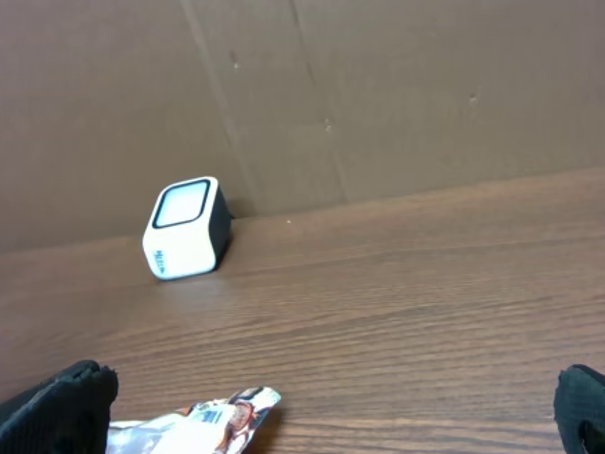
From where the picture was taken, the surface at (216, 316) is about 48.5 cm away.
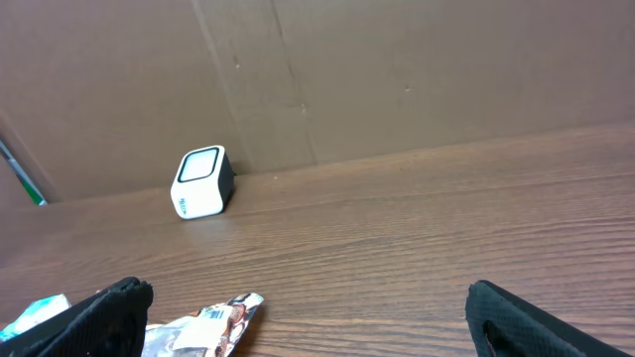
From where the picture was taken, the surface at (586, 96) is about 50.9 cm away.
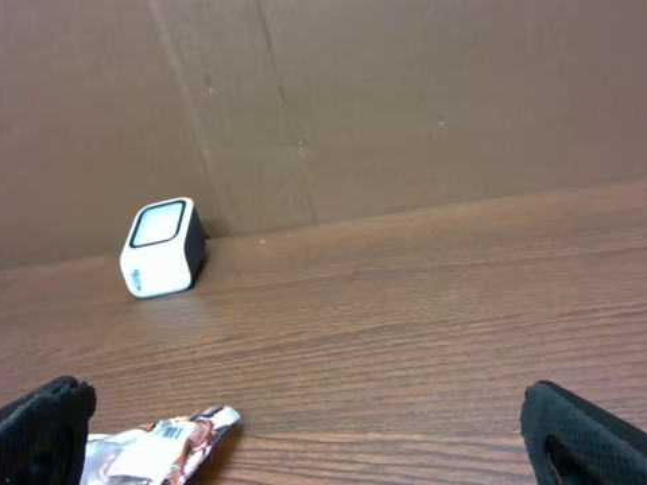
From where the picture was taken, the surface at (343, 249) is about 56.5 cm away.
